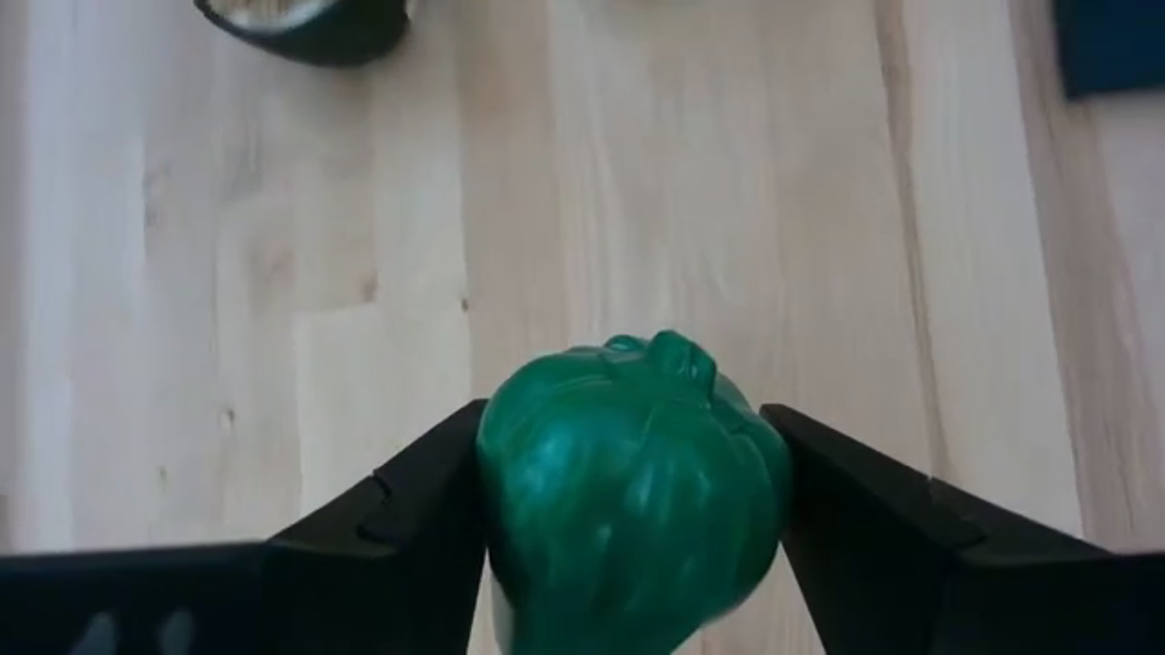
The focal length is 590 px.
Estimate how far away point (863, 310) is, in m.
0.229
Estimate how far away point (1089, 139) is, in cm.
21.6
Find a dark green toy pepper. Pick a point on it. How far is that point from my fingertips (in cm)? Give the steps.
Where the fingertips would meet: pixel (642, 436), depth ≈ 11.0 cm
Dark green toy pepper: pixel (638, 473), depth ≈ 7.0 cm
Forward = object depth - fingertip depth = 7.0 - 11.0 = -4.0 cm
Right of the fingertips ≈ -0.4 cm
Down from the fingertips ≈ -0.2 cm
Total distance = sqrt(forward^2 + right^2 + down^2) = sqrt((-4.0)^2 + (-0.4)^2 + (-0.2)^2) = 4.0 cm
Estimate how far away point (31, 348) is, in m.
0.317
